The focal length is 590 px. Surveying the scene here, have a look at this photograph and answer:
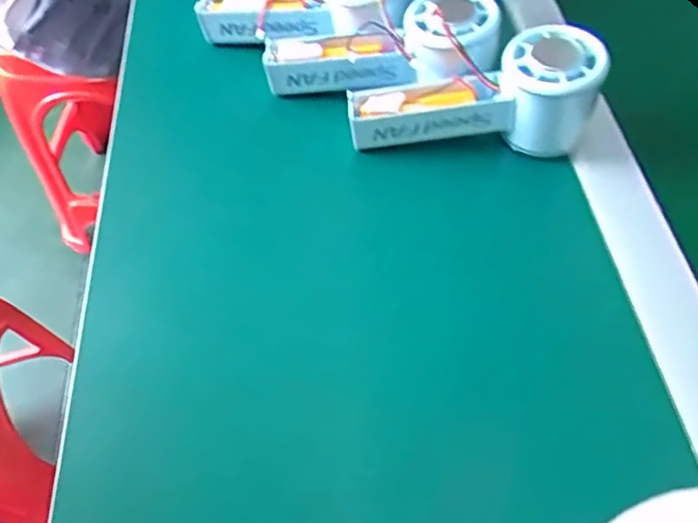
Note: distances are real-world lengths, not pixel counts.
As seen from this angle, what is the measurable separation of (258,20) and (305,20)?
0.03m

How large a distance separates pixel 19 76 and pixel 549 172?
3.000 ft

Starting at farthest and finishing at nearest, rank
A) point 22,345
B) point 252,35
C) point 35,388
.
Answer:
point 35,388
point 22,345
point 252,35

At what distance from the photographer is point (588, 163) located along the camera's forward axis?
14.83 inches

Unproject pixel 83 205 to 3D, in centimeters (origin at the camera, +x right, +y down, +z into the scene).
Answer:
(-51.8, -10.9, 115.2)

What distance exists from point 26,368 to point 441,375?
90.0cm

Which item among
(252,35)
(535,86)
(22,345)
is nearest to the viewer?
(535,86)

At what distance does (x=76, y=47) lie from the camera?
2.834ft

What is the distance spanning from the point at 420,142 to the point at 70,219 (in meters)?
1.00

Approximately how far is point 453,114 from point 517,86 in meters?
0.04

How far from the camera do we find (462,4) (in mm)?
377

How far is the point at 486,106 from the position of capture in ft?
1.16

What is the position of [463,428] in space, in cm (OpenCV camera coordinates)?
(11.6, 16.8, 59.5)

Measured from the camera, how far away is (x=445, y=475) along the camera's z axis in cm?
62.6

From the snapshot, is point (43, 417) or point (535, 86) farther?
point (43, 417)

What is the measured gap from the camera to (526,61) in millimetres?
350

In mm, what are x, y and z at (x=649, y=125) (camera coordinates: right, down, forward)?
(202, -91, 396)

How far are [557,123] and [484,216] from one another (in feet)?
0.34

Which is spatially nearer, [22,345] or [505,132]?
[505,132]

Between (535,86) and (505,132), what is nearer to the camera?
(535,86)

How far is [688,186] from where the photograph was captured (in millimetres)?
428

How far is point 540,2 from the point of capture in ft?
1.70

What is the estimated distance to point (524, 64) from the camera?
0.34 metres
